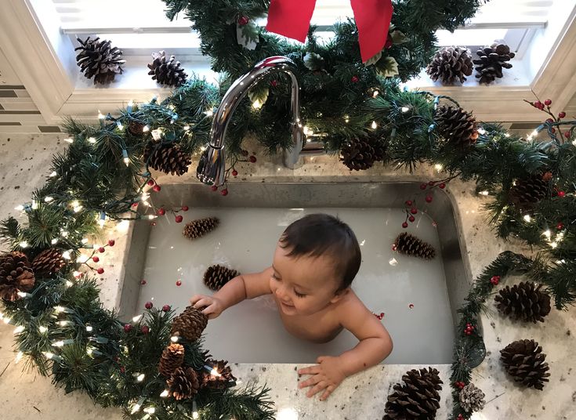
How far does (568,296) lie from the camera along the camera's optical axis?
94cm

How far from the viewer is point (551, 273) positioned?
97 cm

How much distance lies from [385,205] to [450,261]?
22 cm

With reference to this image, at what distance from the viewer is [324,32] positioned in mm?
1169

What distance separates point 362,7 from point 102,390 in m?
0.80

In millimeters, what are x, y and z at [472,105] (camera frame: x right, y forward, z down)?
(454, 1223, -258)

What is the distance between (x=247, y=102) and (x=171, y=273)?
0.47 metres

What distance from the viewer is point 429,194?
1.21m

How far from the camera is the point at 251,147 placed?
1.23 metres

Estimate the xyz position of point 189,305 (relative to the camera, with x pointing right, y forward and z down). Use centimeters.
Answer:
(-23, 117, 22)

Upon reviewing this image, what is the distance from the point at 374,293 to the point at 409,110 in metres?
0.44

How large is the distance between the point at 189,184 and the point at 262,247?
242 mm

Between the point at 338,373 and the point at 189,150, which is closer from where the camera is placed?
the point at 338,373

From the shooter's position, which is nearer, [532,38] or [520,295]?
[520,295]

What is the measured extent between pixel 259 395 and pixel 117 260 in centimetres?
43

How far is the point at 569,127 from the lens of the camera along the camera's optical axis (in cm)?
125

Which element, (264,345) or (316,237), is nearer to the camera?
(316,237)

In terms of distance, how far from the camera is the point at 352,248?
92cm

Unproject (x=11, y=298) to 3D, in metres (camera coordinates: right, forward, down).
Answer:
(-0.49, 0.88, 0.16)

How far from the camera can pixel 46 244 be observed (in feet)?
3.16

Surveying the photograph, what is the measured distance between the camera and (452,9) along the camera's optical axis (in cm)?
86
